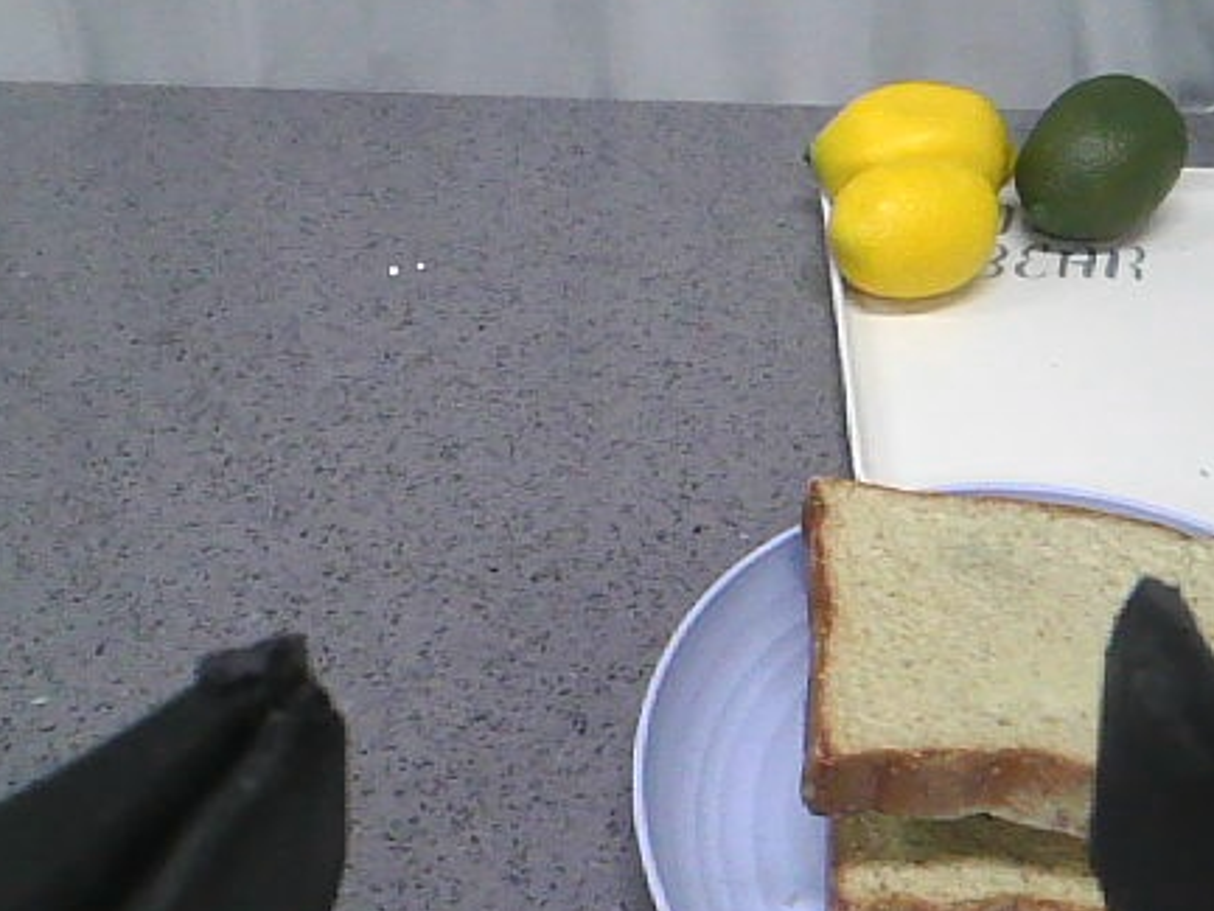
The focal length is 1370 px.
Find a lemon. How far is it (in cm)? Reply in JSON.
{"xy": [906, 121], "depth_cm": 58.6}
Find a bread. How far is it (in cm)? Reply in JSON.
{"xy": [963, 612], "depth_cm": 34.9}
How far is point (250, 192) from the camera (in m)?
0.637
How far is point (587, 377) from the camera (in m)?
0.529
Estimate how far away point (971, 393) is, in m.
0.527
